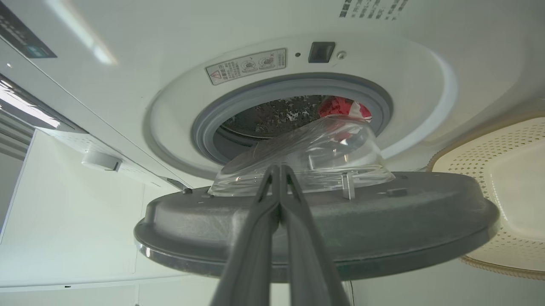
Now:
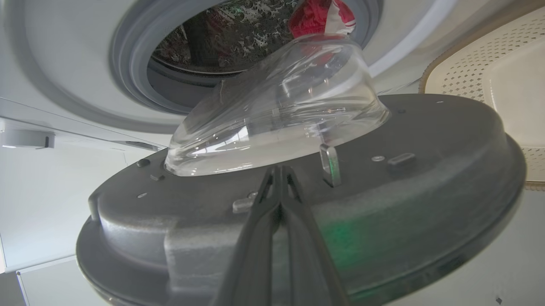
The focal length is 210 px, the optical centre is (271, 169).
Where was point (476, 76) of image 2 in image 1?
[478, 170]
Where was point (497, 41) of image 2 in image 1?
[489, 141]
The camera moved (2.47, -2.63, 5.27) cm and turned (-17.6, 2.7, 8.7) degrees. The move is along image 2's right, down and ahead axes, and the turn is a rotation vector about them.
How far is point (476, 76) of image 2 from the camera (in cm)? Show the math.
Match in image 1: (478, 170)
Lens distortion: too large to triangulate
Estimated depth ≈ 32.2 cm
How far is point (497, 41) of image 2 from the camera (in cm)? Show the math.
Match in image 1: (489, 141)
Lens distortion: too large to triangulate
Estimated depth ≈ 26.1 cm
